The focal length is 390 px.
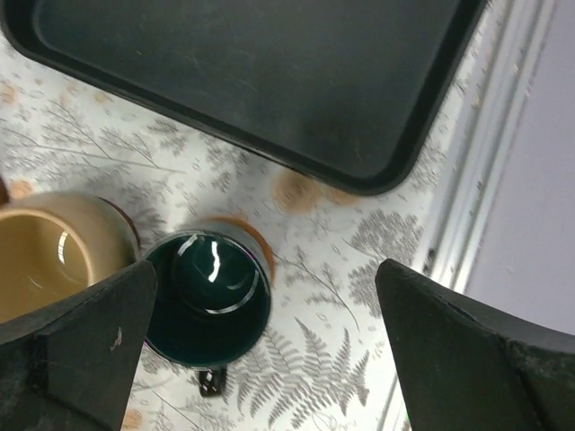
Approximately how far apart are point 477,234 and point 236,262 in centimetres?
20.3

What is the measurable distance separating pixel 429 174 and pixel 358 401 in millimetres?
204

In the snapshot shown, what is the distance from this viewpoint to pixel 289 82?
316mm

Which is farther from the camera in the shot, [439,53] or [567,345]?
[439,53]

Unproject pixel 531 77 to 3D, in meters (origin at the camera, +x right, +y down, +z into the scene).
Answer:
(0.201, -0.114, 0.330)

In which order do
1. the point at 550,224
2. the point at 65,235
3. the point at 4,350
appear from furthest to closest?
the point at 550,224 > the point at 65,235 > the point at 4,350

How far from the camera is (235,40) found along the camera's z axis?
1.025 ft

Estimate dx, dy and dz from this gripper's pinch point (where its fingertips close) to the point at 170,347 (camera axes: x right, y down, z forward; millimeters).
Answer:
(-68, 66, 98)

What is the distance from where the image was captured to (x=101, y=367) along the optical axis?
99 millimetres

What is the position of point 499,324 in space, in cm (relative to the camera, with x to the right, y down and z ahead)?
(4.5, 2.3, 8.4)

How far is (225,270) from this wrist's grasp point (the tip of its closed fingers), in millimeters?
177

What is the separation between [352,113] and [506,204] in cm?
14.8

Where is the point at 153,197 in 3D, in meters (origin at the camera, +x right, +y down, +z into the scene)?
(-0.113, -0.015, 0.321)

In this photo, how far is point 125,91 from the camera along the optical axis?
0.968ft

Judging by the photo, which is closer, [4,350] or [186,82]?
[4,350]

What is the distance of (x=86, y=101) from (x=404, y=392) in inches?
12.46

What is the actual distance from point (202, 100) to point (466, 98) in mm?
216

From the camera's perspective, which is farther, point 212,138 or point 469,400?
point 212,138

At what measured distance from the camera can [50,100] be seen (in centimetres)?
31.2

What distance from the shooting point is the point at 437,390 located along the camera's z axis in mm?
98

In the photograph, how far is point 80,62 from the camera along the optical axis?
1.009 feet

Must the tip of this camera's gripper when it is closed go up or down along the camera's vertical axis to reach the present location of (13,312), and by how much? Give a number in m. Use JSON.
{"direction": "down", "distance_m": 0.044}

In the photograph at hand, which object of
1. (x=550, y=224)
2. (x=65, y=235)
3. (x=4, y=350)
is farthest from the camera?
(x=550, y=224)

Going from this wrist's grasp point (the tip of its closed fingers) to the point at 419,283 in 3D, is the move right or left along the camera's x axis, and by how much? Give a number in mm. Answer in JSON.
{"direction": "right", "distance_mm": 47}

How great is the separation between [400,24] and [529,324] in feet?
0.959

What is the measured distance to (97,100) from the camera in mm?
313

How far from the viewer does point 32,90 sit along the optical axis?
0.311 m
